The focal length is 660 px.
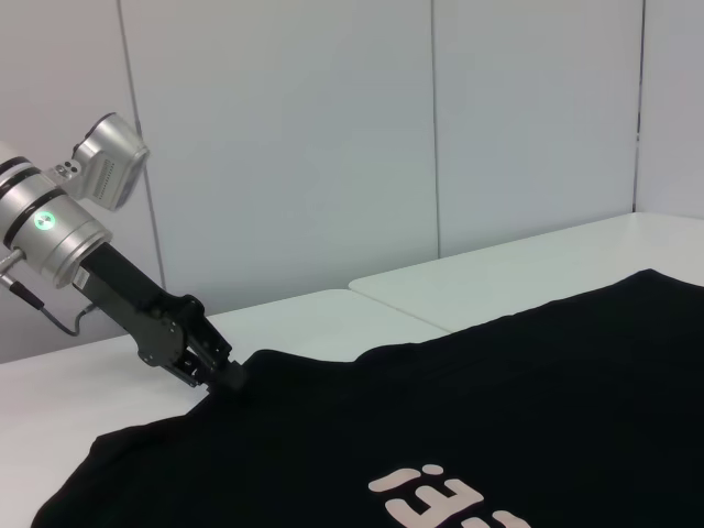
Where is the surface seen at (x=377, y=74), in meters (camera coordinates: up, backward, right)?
(0.255, -0.890, 0.025)

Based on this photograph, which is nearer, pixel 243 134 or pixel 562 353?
pixel 562 353

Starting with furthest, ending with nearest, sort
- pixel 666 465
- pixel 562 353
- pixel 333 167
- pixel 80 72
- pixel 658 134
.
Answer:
pixel 658 134
pixel 333 167
pixel 80 72
pixel 562 353
pixel 666 465

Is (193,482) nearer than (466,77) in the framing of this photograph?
Yes

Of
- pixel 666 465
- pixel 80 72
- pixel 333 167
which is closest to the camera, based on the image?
pixel 666 465

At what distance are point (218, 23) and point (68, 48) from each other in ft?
0.551

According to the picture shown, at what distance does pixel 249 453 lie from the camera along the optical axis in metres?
0.468

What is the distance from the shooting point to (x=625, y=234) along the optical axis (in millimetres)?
1031

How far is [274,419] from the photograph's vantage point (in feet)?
1.684

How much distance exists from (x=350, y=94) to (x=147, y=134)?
26.4 centimetres

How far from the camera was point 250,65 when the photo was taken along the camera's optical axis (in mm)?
814

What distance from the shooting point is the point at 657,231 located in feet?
3.388

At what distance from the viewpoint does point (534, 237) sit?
3.477 ft

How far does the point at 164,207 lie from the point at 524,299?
44.1 cm

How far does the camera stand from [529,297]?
2.520 ft

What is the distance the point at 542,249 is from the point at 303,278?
35.4 centimetres

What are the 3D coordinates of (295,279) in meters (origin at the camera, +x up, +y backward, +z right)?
(-0.020, -0.907, -0.087)

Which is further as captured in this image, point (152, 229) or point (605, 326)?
point (152, 229)

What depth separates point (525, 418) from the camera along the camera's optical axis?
497 mm

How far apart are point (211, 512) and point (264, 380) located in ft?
0.593

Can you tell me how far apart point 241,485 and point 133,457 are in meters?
0.090

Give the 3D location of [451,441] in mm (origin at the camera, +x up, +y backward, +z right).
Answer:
(-124, -470, 65)

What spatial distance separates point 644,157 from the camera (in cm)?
112.6
